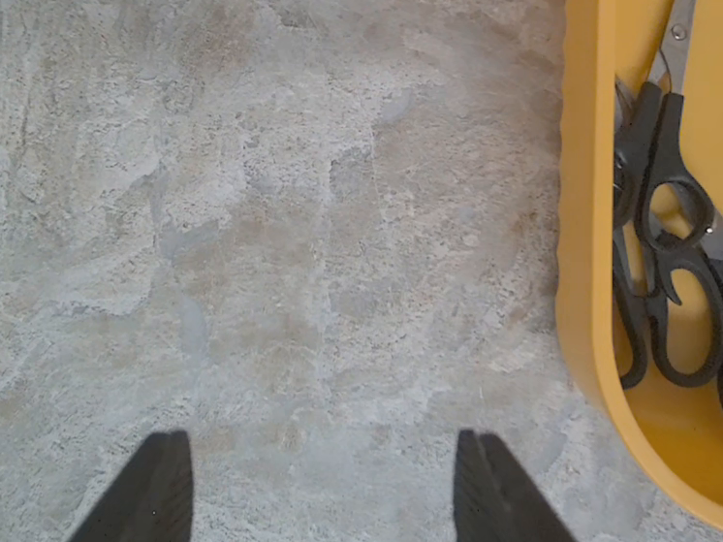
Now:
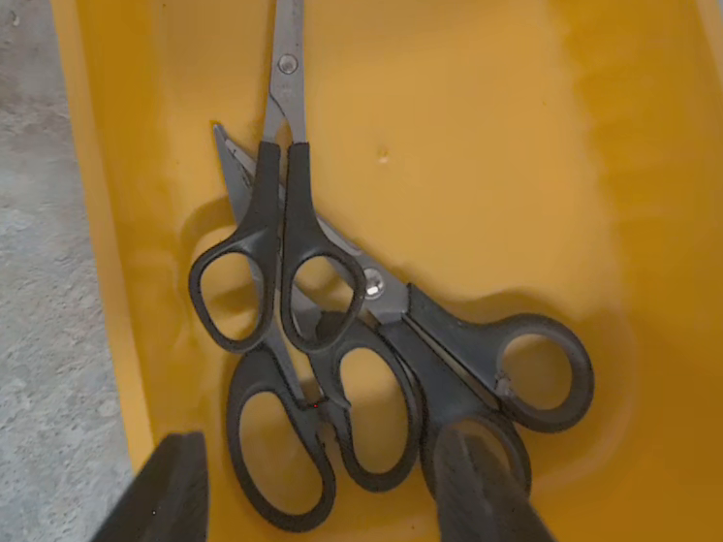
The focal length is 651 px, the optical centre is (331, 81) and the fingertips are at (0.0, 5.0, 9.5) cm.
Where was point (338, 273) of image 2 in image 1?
[682, 206]
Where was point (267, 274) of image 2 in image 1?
[627, 184]
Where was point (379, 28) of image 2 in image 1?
out of view
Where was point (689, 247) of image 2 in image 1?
out of view
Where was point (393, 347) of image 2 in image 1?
[719, 278]
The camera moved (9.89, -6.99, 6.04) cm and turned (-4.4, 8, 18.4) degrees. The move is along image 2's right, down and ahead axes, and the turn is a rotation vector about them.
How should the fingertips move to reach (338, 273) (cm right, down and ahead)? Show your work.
In image 1: (682, 206)
Lens distortion: small
Corrected for the turn = (682, 206) rotated by (4.4, -8, -18.4) degrees = (584, 55)
Shift in x = 584 - 338 = 246 px
Pixels from centre = 584 - 331 = 253 px
Depth = (focal length * move right - pixels from centre * move ahead) / shift = (651 * 9.89 - 253 * 6.04) / 246 = (6438.39 - 1528.12) / 246 = 4910.27 / 246 = 20.0 cm
Right of the camera: about 0.2 cm
Down from the camera: about 5.5 cm
Offset = (right, down, depth) - fingertips = (0.2, 5.5, 20.0) - (0.0, 5.0, 9.5) = (0.2, 0.5, 10.5) cm
Is that point where the fingertips would close? no
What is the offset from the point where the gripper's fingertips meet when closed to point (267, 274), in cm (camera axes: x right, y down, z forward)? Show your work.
In image 1: (627, 184)
Lens distortion: small
Corrected for the turn = (627, 184) rotated by (4.4, -8, -18.4) degrees = (532, 51)
Shift in x = 532 - 267 = 265 px
Pixels from centre = 532 - 331 = 201 px
Depth = (focal length * move right - pixels from centre * move ahead) / shift = (651 * 9.89 - 201 * 6.04) / 265 = (6438.39 - 1214.04) / 265 = 5224.35 / 265 = 19.7 cm
Right of the camera: about -1.9 cm
Down from the camera: about 5.5 cm
Offset = (right, down, depth) - fingertips = (-1.9, 5.5, 19.7) - (0.0, 5.0, 9.5) = (-1.9, 0.5, 10.2) cm
Is that point where the fingertips would close? no
